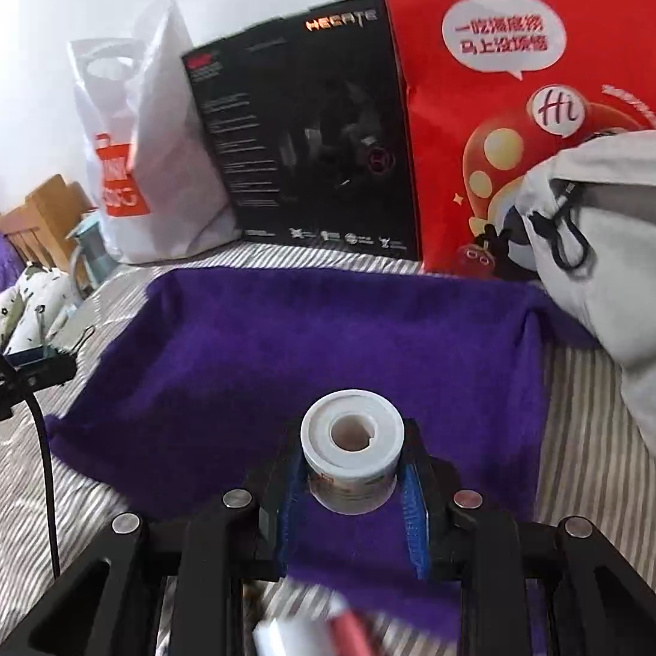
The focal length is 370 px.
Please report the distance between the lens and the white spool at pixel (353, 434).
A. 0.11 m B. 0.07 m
A.

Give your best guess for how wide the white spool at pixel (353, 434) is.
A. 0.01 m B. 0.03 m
B.

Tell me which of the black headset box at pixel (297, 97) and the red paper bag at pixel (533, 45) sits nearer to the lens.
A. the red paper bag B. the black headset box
A.

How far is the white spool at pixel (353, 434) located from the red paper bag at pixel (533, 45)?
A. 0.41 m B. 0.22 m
B.

